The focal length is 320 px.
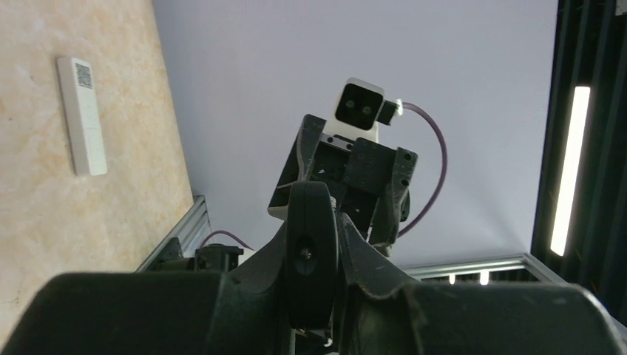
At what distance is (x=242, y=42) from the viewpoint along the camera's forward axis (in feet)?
2.483

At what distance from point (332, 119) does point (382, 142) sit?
540 mm

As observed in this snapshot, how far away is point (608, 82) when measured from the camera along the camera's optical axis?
1.848 meters

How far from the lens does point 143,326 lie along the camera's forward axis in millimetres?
30

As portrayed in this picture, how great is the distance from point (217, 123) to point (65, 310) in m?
0.829

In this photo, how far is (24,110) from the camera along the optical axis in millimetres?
341

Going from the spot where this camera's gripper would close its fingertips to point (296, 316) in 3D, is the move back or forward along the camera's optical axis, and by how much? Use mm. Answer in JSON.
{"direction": "back", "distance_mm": 69}

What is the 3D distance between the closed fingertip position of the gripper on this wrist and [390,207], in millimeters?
119

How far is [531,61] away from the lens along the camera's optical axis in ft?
2.591

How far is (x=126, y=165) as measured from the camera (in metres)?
0.524

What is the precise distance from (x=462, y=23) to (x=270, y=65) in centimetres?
47.1

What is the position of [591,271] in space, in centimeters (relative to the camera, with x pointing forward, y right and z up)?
(190.7, 164.6, -56.5)

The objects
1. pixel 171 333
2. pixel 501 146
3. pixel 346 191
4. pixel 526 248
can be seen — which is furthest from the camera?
pixel 526 248

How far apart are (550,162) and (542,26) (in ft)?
6.396

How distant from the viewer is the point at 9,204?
315 mm

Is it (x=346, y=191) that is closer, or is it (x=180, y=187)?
(x=346, y=191)

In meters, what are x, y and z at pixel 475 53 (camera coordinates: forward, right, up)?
(0.781, 0.387, 0.305)

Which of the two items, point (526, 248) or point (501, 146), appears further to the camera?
point (526, 248)

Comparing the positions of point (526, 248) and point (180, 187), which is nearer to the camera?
point (180, 187)

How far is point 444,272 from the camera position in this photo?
0.951 m

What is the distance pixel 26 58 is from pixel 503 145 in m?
0.962

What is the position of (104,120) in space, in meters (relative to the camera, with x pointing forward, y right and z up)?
(0.476, -0.322, 0.086)

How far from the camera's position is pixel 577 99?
1.946 metres

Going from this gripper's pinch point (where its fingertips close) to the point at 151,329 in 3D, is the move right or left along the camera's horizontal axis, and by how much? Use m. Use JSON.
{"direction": "left", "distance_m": 0.016}

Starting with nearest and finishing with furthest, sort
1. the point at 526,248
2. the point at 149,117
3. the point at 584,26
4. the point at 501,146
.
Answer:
the point at 149,117 → the point at 501,146 → the point at 526,248 → the point at 584,26

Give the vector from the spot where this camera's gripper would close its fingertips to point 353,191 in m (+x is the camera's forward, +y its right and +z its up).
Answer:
(0.156, 0.033, 0.006)

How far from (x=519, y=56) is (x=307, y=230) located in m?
0.919
